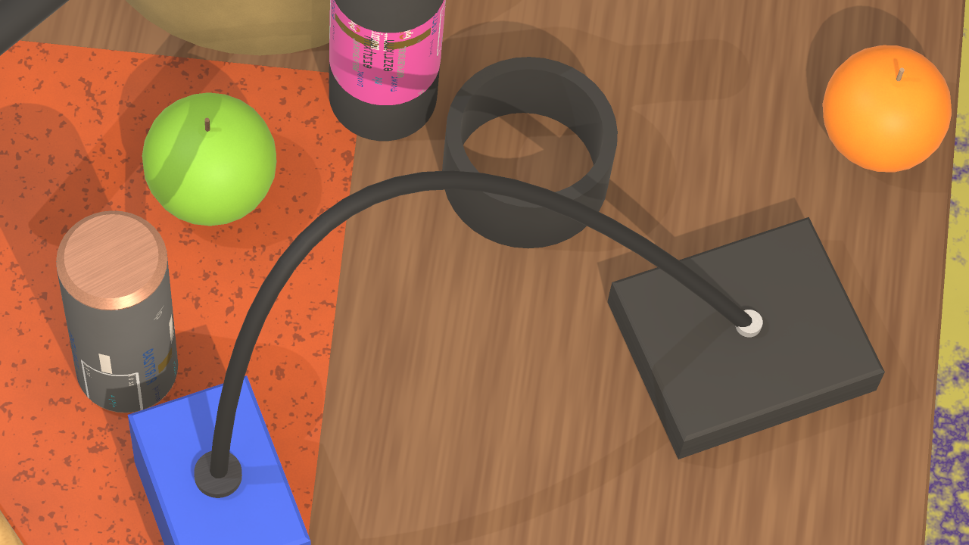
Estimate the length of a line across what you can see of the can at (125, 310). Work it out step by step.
Physical size ~ 5.2 cm
Endpoints: (66, 317), (172, 306)
Apparent size = sqrt((172 - 66)**2 + (317 - 306)**2) = 107 px
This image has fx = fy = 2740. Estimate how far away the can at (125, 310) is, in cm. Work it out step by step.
Depth = focal length * physical size / apparent size = 2740 * 5.2 / 107 = 133.2 cm
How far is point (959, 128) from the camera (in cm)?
252.8
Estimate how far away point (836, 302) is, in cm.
144.5
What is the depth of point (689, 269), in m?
1.40
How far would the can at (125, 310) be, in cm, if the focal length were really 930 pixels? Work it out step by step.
Depth = focal length * physical size / apparent size = 930 * 5.2 / 107 = 45.2 cm
